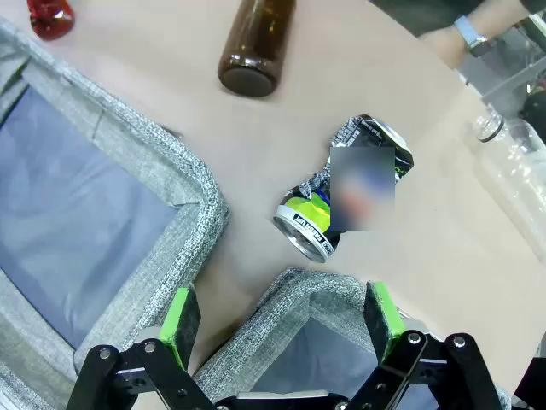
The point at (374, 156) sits 24.2 centimetres from the camera.
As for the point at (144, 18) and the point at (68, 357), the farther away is the point at (144, 18).
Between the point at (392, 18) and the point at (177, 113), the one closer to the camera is the point at (177, 113).
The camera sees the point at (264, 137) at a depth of 27.1 centimetres.
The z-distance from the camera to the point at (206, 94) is 26.9 centimetres.
